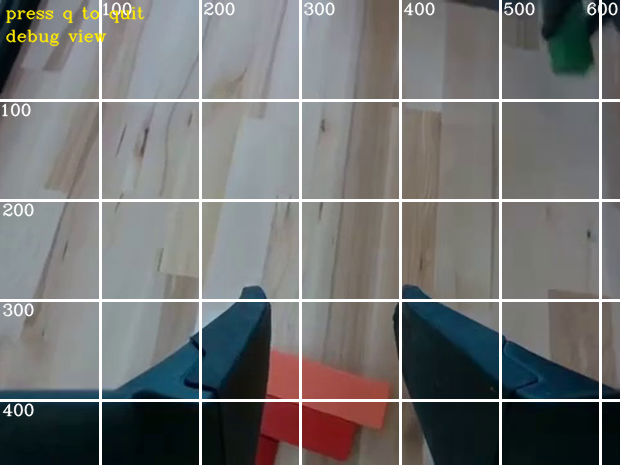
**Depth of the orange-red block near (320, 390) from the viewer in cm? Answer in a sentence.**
The camera depth at the orange-red block near (320, 390) is 28.2 cm.

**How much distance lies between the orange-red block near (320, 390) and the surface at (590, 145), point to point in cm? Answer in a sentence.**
The direct distance between the orange-red block near (320, 390) and the surface at (590, 145) works out to 30.4 cm.

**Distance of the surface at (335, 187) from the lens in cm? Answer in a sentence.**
The distance from the camera to the surface at (335, 187) is 34.7 cm.

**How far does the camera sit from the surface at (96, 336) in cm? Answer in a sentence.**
Seen from the camera, the surface at (96, 336) lies at a depth of 30.6 cm.

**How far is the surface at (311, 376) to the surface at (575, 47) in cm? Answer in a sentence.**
Measured point to point, the surface at (311, 376) and the surface at (575, 47) are 31.5 cm apart.

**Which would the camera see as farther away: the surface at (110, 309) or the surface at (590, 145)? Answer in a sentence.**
Of the surface at (110, 309) and the surface at (590, 145), the one sitting further away is the surface at (590, 145).

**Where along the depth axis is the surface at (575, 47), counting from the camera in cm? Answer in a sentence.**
From the viewpoint of this photo, the surface at (575, 47) is 32.5 cm away.

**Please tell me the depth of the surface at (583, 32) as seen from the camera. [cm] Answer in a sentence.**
The depth of the surface at (583, 32) is 32.3 cm.

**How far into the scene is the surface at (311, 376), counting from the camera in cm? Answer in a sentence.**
Looking through the camera, the surface at (311, 376) is about 28.5 cm away.

